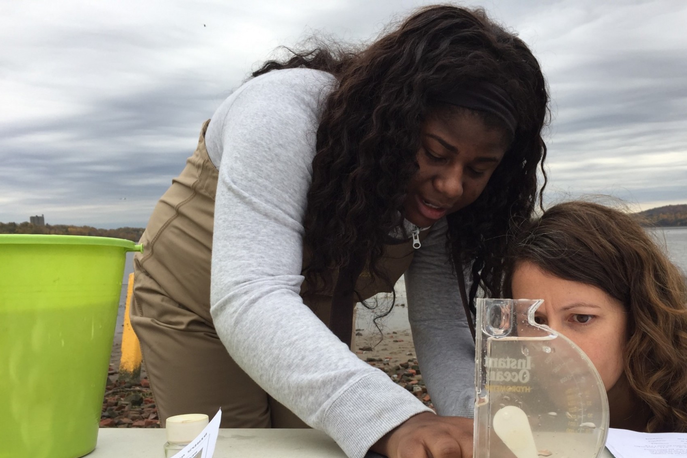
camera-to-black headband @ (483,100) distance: 110.9 centimeters
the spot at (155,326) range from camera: 137.6 centimeters
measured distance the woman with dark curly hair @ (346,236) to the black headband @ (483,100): 24.5 centimeters
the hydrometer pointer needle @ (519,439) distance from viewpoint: 81.6 centimeters
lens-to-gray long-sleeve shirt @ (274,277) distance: 100.0 centimeters
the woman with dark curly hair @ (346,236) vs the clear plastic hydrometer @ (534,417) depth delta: 36.6 centimeters
